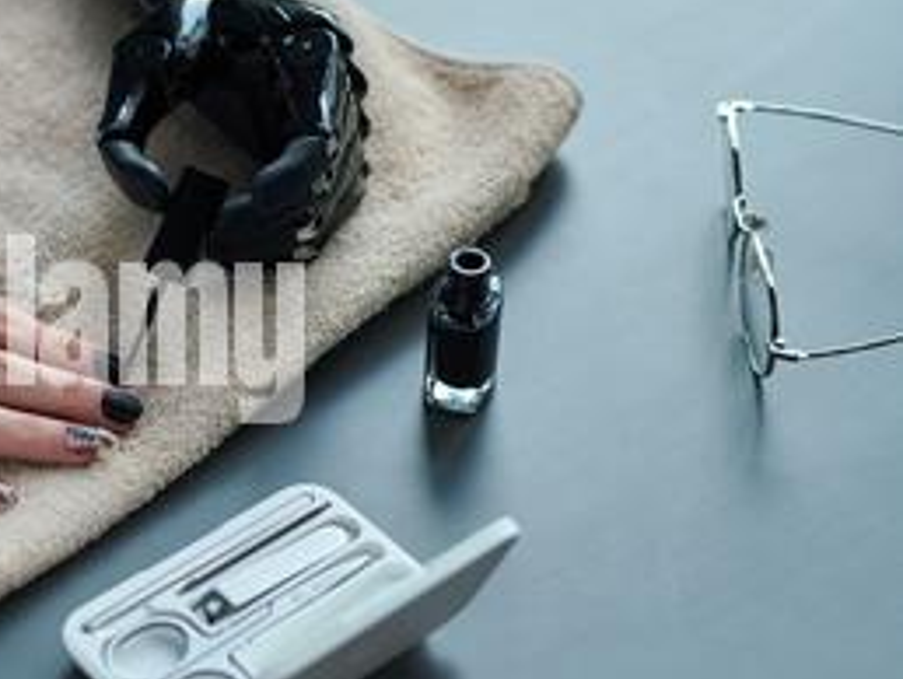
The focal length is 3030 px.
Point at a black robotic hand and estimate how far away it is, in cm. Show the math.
Location: (253, 106)
Endpoints: (169, 1), (320, 250)
Size in the image = sqrt((320 - 169)^2 + (250 - 1)^2) = 291 px
Actual size: about 9.8 cm
Depth = focal length * actual size / size in the image = 3030 * 9.8 / 291 = 102.0 cm
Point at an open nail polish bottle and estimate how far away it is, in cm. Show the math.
Location: (463, 334)
Endpoints: (453, 411), (474, 246)
Size in the image = sqrt((474 - 453)^2 + (411 - 246)^2) = 166 px
Actual size: about 5.2 cm
Depth = focal length * actual size / size in the image = 3030 * 5.2 / 166 = 94.9 cm
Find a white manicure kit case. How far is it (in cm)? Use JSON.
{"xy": [267, 621], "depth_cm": 90.8}
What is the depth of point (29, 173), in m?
1.044
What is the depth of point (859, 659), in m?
0.904
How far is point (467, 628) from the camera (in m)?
0.917
